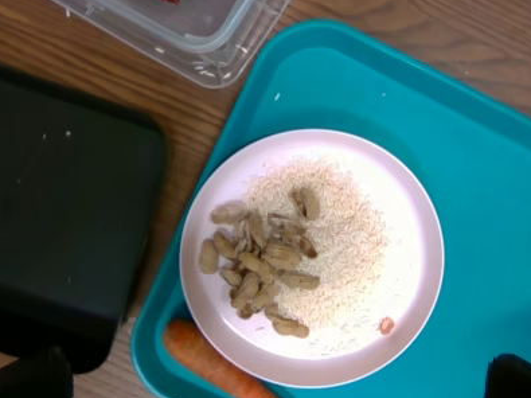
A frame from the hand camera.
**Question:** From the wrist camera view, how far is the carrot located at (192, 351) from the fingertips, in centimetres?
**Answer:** 23.4 cm

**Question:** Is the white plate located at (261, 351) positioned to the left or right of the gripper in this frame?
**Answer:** left

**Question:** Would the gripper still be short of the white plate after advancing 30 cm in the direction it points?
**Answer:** no

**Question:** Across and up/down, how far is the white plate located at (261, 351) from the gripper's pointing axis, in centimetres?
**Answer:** 1.3 cm to the left / 16.5 cm down

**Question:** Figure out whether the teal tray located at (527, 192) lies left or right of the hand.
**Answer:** right

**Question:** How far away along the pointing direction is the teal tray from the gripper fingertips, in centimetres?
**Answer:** 22.6 cm

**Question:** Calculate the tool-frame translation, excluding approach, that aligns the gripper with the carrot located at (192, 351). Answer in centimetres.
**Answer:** 6.1 cm to the left / 15.2 cm down

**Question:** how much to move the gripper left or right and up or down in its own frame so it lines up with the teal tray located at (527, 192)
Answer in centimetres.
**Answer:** 18.4 cm to the right / 5.4 cm down

